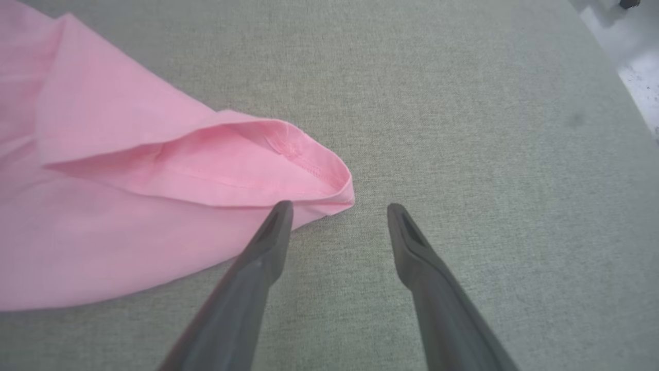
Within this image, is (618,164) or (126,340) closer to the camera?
(126,340)

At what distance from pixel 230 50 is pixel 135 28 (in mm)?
77

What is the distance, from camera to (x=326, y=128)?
16.1 cm

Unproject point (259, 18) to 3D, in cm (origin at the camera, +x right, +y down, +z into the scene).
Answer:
(-5.4, -12.7, 19.2)

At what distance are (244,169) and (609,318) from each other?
227 mm

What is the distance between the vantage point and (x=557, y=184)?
0.547ft

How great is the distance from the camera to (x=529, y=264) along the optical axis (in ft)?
0.477

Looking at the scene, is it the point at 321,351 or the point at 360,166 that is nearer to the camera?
the point at 321,351

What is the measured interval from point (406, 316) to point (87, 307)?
0.160 metres

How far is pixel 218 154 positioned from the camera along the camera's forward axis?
141 mm

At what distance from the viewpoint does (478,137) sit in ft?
0.564

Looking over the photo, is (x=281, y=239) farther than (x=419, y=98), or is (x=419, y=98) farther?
(x=419, y=98)

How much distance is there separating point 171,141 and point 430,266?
14.1 centimetres

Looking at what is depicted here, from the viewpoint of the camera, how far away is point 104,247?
0.124 meters

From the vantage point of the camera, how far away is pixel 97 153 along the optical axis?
129mm

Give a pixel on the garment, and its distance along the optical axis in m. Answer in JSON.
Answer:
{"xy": [103, 241], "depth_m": 0.125}

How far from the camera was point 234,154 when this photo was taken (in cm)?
14.2

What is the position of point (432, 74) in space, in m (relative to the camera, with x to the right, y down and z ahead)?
(0.075, -0.081, 0.187)
